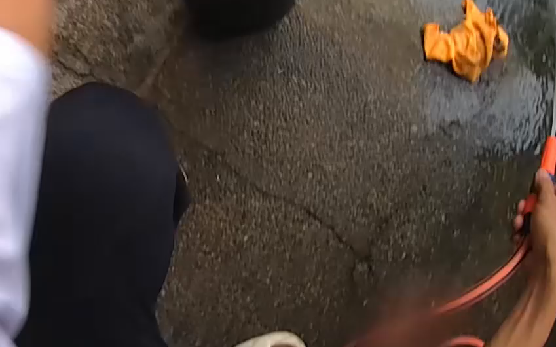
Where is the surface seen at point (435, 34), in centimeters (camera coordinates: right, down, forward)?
(29.1, -24.7, 65.6)

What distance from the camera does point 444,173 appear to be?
68.1 centimetres

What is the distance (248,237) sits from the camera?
0.678 meters

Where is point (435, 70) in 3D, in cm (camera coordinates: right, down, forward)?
(28.9, -18.5, 67.2)

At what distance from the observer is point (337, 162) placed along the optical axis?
67.6cm

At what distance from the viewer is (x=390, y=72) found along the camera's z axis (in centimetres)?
67.2

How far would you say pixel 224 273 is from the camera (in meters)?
0.681

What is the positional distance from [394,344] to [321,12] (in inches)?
23.96

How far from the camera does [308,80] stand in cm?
66.9

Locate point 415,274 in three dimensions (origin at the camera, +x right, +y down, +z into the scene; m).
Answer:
(0.255, 0.178, 0.686)

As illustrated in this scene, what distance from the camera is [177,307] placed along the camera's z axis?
68.4cm

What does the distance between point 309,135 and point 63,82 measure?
0.462m

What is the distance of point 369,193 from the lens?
67.9cm

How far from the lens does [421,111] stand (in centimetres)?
67.6
